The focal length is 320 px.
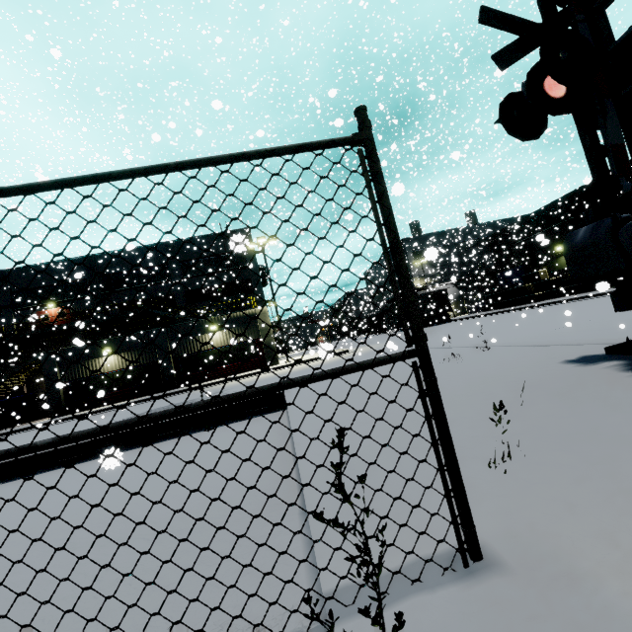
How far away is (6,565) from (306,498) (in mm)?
2746

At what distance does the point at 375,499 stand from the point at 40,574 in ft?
8.50

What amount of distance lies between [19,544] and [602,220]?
7.93 metres

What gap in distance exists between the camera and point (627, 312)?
10.1 meters

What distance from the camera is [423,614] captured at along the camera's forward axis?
1.15 meters

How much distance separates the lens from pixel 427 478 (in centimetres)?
212

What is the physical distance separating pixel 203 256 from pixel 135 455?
29.6m

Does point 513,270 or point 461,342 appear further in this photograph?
point 513,270

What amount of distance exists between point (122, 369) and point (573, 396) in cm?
2760

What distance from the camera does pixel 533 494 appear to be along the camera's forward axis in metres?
1.68

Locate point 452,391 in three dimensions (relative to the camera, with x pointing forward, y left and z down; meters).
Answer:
(4.19, -1.81, 1.00)

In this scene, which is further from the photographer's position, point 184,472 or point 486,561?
point 184,472

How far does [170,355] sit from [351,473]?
25.0 metres

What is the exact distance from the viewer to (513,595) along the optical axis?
115 cm

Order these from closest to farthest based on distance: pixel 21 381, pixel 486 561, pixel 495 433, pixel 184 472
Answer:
pixel 486 561
pixel 495 433
pixel 184 472
pixel 21 381

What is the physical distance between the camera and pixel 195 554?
2.12m

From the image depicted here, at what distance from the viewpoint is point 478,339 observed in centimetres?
1240

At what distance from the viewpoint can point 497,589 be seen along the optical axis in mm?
1184

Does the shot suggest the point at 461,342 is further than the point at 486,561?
Yes

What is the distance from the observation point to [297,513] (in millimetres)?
2359

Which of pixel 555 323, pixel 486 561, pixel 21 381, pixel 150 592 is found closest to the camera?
pixel 486 561

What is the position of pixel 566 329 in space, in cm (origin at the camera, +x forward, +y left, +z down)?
(952, -754, 40)

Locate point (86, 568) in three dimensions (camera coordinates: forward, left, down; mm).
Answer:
(2324, 1689, 1856)
